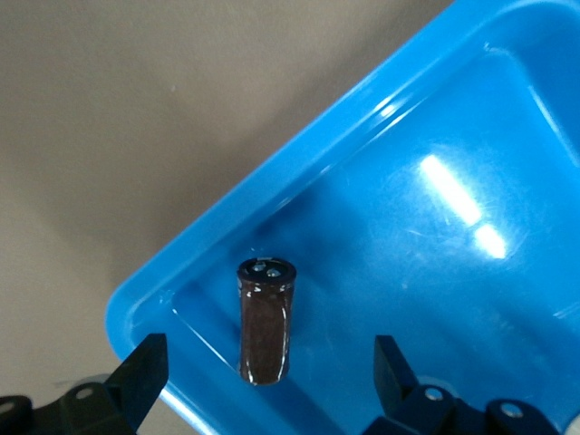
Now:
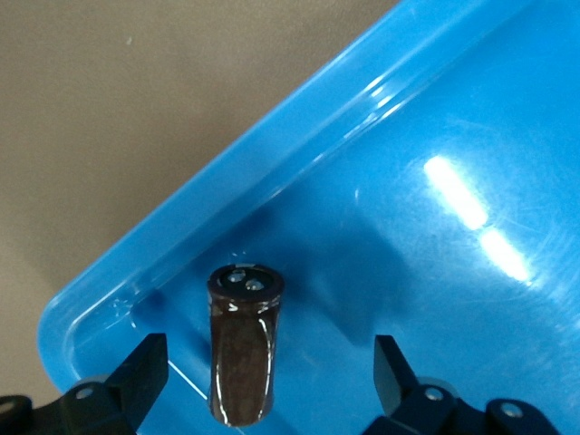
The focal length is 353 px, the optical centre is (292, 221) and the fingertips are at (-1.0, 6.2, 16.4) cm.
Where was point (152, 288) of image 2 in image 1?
[191, 279]
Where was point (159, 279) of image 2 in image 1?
[196, 272]
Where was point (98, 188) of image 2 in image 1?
[146, 201]
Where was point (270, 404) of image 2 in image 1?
[286, 368]
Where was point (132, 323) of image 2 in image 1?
[173, 309]
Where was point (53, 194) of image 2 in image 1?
[108, 207]
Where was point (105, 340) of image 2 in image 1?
[153, 321]
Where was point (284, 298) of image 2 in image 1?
[296, 282]
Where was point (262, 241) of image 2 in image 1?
[278, 239]
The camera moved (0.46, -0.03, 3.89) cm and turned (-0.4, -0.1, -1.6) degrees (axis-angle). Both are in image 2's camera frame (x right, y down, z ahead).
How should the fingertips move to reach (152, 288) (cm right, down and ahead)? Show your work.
In image 1: (191, 279)
Lens distortion: small
With the camera's turn undone = (191, 279) rotated by (0.4, 0.1, 1.6) degrees = (190, 274)
Parallax in x = 190 − 152 = 38 px
Pixels from centre = 190 − 292 = -102 px
Depth = (focal length × move right − pixels from centre × move ahead) / parallax = (353 × 0.46 − (-102) × 3.89) / 38 = (162.38 − (-396.78)) / 38 = 559.16 / 38 = 14.7 cm
Right of the camera = (x − centre x) × depth / focal length = (152 − 292) × 14.7 / 353 = -5.8 cm
Down from the camera = (y − centre y) × depth / focal length = (288 − 221) × 14.7 / 353 = 2.8 cm
From the fingertips = (right, down, depth) − fingertips = (-5.8, 2.8, 14.7) − (-1.0, 6.2, 16.4) = (-4.8, -3.4, -1.7) cm
Between the fingers? no
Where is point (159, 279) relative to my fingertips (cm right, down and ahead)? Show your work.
In image 1: (196, 272)
Lens distortion: small
With the camera's turn undone = (196, 272) rotated by (0.4, 0.1, 1.6) degrees = (195, 267)
Parallax in x = 195 − 159 = 36 px
Pixels from centre = 195 − 292 = -97 px
Depth = (focal length × move right − pixels from centre × move ahead) / parallax = (353 × 0.46 − (-97) × 3.89) / 36 = (162.38 − (-377.33)) / 36 = 539.71 / 36 = 15.0 cm
Right of the camera = (x − centre x) × depth / focal length = (159 − 292) × 15.0 / 353 = -5.7 cm
Down from the camera = (y − centre y) × depth / focal length = (279 − 221) × 15.0 / 353 = 2.5 cm
From the fingertips = (right, down, depth) − fingertips = (-5.7, 2.5, 15.0) − (-1.0, 6.2, 16.4) = (-4.7, -3.7, -1.4) cm
Between the fingers? no
